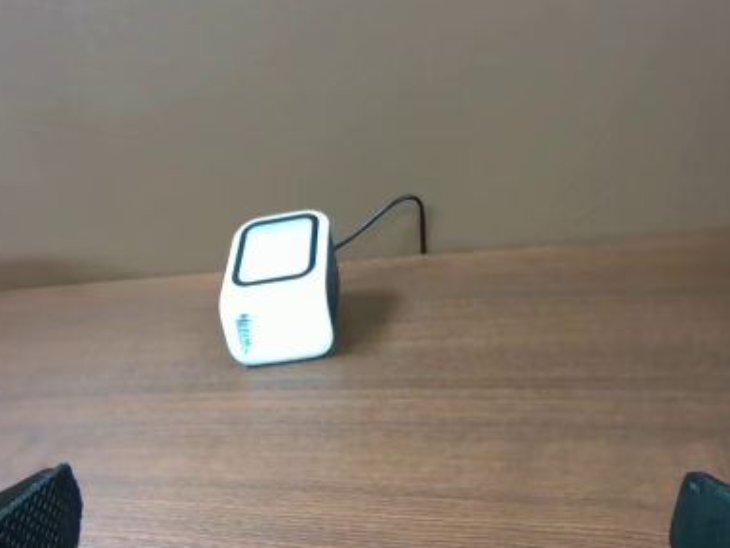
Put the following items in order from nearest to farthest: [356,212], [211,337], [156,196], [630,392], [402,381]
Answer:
[630,392] < [402,381] < [211,337] < [356,212] < [156,196]

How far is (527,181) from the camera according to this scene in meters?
0.587

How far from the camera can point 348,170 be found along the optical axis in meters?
0.624

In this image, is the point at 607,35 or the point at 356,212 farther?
the point at 356,212

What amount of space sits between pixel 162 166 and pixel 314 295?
11.76 inches

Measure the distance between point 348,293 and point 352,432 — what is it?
0.681 ft

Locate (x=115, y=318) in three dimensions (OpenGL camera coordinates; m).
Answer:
(-0.263, -0.047, -0.652)

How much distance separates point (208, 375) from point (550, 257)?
0.328m

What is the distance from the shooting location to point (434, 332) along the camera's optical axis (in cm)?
50.1

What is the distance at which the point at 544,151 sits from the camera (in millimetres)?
569

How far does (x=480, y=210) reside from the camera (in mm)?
611

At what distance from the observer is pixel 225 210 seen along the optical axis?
0.681m

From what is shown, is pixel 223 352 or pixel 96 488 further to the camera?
pixel 223 352

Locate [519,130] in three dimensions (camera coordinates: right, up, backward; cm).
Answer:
(14.3, 13.2, -56.5)

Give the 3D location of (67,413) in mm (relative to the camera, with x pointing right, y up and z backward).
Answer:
(-241, -113, -501)

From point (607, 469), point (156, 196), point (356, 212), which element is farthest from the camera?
point (156, 196)

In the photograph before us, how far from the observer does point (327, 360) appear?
0.496 metres

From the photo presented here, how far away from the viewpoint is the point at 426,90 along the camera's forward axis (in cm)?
56.8

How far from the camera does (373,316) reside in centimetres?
54.4

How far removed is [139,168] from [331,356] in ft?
1.116

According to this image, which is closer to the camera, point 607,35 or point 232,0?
point 607,35

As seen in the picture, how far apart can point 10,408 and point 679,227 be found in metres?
0.620

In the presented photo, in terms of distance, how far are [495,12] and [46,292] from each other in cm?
61.4
